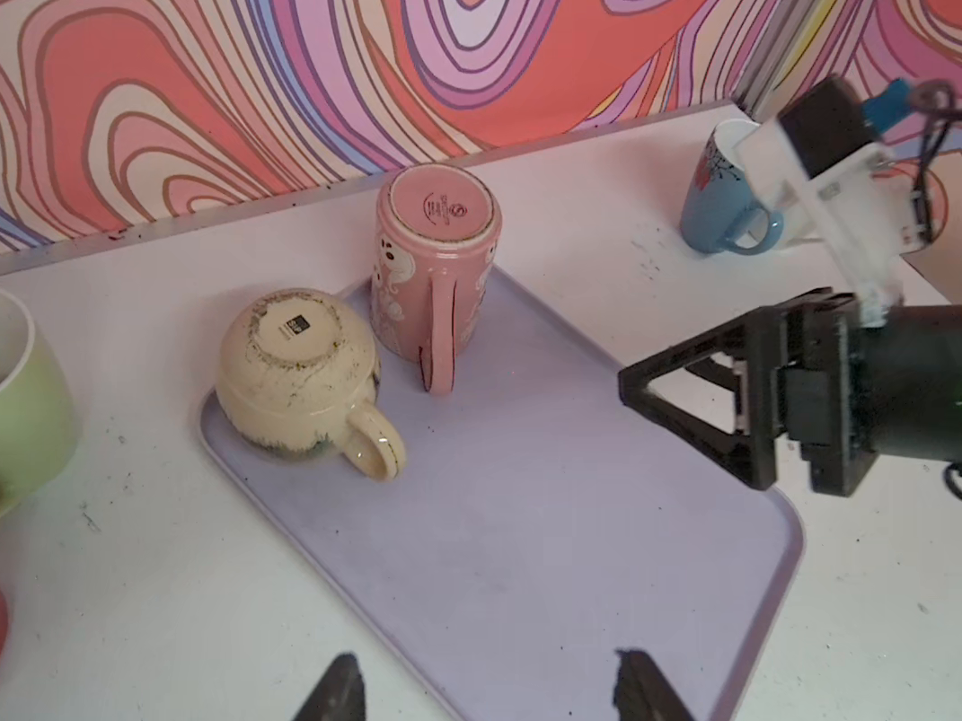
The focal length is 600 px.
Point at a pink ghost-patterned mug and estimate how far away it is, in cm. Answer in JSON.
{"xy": [441, 220], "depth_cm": 40.3}
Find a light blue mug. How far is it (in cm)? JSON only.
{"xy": [728, 220], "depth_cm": 57.0}
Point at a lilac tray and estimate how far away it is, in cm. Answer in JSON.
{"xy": [554, 542], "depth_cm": 41.2}
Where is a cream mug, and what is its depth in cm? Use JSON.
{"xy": [297, 370], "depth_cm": 34.7}
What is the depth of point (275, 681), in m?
0.34
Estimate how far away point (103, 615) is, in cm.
33.9
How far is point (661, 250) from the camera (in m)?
0.61
